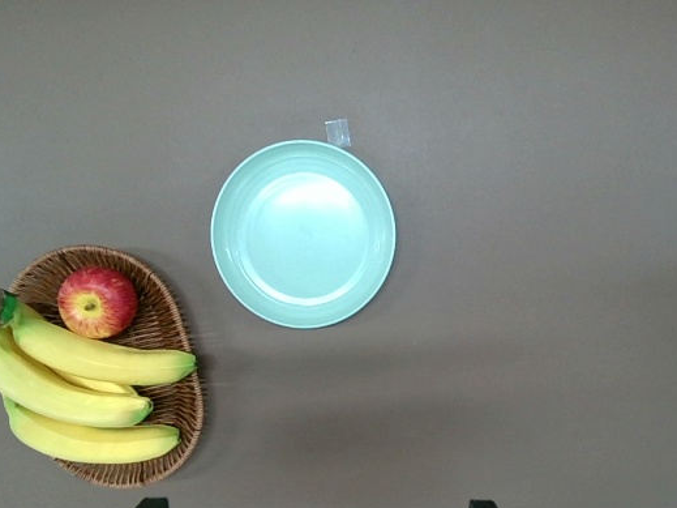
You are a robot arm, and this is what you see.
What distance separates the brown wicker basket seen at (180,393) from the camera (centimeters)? Looks like 57.6 centimeters.
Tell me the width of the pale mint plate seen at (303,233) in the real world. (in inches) I'd say 7.8 inches.
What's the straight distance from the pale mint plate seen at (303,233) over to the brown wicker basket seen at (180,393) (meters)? Straight line: 0.230 meters.
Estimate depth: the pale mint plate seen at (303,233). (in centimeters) It's about 55.3 centimeters away.
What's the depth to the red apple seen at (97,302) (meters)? I'd say 0.510 meters.
